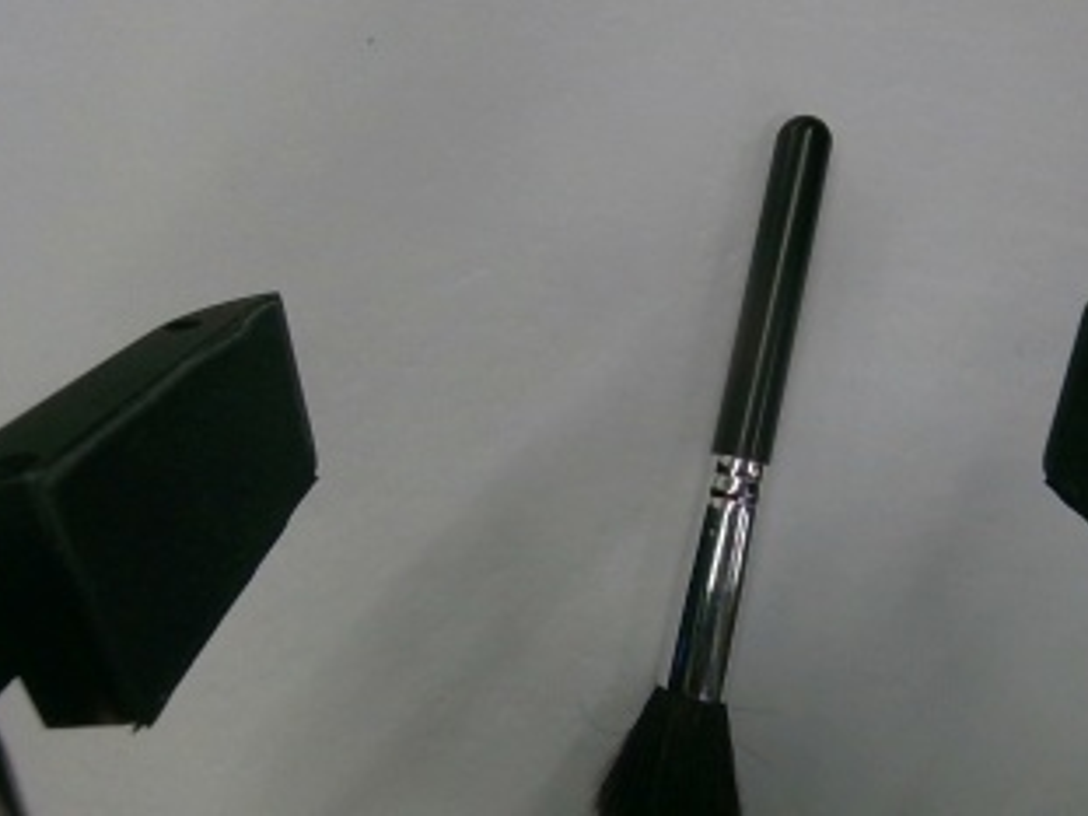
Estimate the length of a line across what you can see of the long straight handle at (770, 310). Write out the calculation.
Real span ≈ 7.4 cm
Edges: (740, 458), (811, 115)
Span in pixels = √((811 − 740)² + (458 − 115)²) = 350 px
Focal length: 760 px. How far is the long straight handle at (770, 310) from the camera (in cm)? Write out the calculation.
Depth = focal length × real span / span in pixels = 760 × 7.4 / 350 = 16.1 cm
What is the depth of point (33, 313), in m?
0.17
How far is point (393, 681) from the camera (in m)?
0.15
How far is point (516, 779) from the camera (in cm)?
15.0
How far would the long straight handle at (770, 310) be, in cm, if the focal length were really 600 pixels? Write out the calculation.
Depth = focal length × real span / span in pixels = 600 × 7.4 / 350 = 12.7 cm
